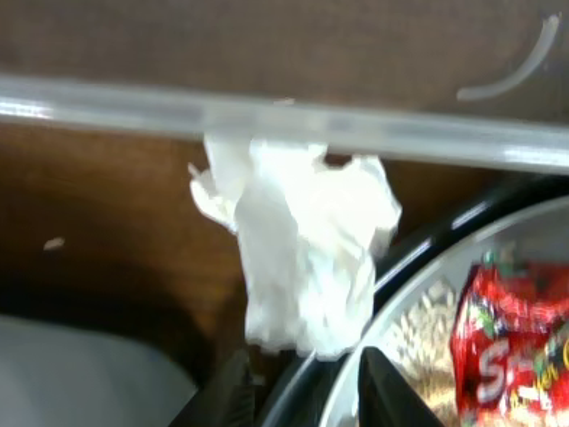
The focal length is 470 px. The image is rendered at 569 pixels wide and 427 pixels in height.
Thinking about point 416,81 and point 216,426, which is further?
point 416,81

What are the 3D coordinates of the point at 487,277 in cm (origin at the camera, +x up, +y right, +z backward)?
(-1.8, 5.6, -12.7)

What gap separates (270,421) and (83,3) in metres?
0.145

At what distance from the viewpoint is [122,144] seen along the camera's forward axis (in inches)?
6.25

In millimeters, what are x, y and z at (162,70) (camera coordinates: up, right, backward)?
(47, -39, -154)

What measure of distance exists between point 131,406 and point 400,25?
0.160 metres

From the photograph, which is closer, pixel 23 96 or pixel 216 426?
pixel 216 426

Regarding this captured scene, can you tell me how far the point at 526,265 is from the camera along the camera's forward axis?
0.414ft

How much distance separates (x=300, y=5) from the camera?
5.87 inches

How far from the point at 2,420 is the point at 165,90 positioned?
132mm

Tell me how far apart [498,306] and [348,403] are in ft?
0.189

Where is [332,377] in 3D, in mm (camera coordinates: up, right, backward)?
(-51, 15, -147)

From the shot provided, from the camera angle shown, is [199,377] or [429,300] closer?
[429,300]

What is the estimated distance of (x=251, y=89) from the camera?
0.154 meters

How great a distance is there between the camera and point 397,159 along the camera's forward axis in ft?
0.504

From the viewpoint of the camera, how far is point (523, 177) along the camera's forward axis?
5.30 inches

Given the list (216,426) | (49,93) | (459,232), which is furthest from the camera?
(49,93)

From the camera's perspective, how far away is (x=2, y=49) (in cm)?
15.6

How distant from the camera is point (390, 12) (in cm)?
14.8

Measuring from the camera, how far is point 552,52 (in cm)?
14.7

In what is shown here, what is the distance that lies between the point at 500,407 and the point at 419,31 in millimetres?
117

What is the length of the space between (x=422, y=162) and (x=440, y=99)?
2.2 cm

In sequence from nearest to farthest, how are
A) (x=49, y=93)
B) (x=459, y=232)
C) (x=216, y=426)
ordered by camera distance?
(x=216, y=426), (x=459, y=232), (x=49, y=93)
